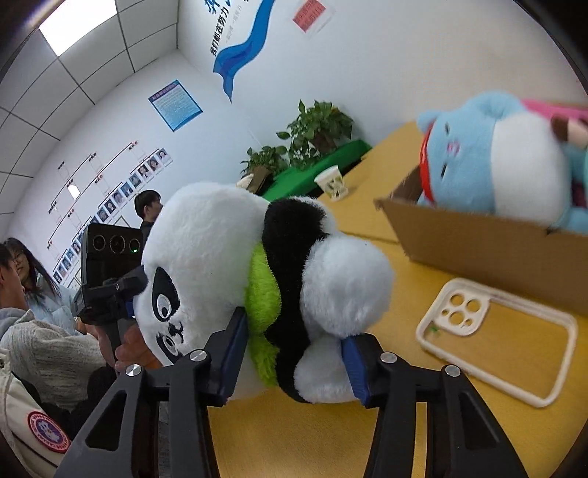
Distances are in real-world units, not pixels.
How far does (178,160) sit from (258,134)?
2.645 ft

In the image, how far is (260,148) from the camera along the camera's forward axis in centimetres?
205.8

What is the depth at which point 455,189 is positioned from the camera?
0.132 m

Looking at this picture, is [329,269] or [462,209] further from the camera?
[462,209]

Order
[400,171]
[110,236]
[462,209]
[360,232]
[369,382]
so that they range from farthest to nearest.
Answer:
[400,171]
[360,232]
[110,236]
[462,209]
[369,382]

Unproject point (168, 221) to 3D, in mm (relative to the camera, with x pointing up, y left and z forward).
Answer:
(17, 66, 108)

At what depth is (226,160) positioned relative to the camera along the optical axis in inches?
77.72

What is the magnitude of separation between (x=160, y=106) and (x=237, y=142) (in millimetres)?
925

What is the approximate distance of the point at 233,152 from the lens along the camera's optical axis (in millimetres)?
1978

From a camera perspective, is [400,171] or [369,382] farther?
[400,171]

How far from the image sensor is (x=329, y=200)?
0.543 metres

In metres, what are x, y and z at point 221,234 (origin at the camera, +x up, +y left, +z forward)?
(0.009, 0.034, 0.105)

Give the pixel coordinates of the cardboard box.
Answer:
(489, 250)

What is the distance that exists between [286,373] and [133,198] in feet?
7.407

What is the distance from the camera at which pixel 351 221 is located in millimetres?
388

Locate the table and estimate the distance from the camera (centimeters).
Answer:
[331,441], 12.3 centimeters

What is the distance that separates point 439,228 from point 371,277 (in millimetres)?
107

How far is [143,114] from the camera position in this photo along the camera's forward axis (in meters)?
1.530

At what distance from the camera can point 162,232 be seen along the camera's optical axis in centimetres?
10.8
